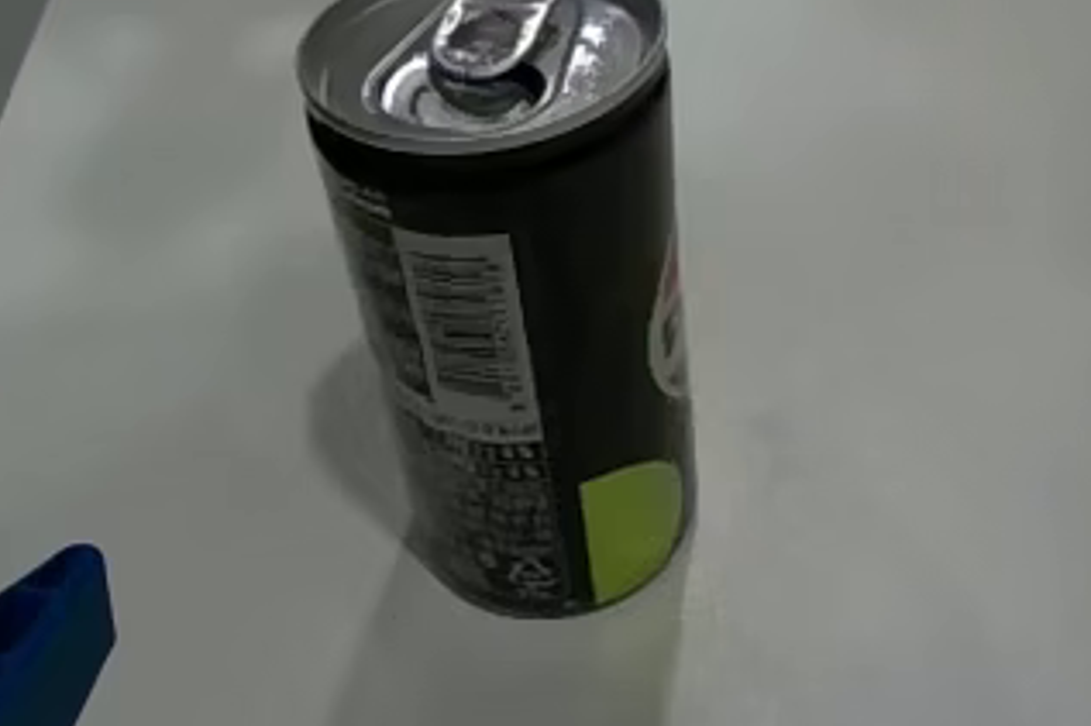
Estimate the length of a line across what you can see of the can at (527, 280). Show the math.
Actual span ≈ 4.6 cm
Endpoints: (359, 292), (675, 271)
Span in pixels = √((675 − 359)² + (292 − 271)²) = 317 px
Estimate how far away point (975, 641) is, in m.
0.22
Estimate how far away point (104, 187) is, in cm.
33.9
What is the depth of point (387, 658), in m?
0.23
